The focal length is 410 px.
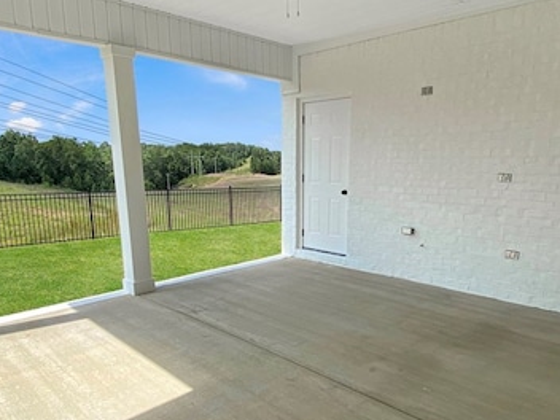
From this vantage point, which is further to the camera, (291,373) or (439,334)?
(439,334)

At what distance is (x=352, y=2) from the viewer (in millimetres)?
3997

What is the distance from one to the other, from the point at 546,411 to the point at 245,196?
842 centimetres

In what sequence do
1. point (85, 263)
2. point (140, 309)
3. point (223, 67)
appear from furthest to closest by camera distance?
point (85, 263)
point (223, 67)
point (140, 309)

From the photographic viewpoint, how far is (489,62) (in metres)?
4.06

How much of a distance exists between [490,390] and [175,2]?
4177 millimetres

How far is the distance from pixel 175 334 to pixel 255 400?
47.1 inches

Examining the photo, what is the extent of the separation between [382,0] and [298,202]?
2766 mm

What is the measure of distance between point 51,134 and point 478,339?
1079cm

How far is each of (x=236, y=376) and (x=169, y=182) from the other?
897 cm

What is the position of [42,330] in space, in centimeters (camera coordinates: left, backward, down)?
(197, -338, 102)

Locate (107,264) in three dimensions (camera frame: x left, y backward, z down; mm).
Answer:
(2914, -6970, 976)

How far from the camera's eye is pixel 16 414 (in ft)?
7.21

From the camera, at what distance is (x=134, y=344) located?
3.09 m

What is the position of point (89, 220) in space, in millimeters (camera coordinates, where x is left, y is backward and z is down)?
(3773, -8305, 266)

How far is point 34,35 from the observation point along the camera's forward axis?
3679 mm

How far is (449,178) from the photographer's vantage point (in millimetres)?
4379

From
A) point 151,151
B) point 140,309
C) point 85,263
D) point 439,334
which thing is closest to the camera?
point 439,334

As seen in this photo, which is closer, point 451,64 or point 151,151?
point 451,64

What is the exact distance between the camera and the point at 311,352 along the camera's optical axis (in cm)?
290

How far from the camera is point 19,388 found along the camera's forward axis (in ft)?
8.08

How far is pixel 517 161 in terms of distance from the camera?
3901 mm
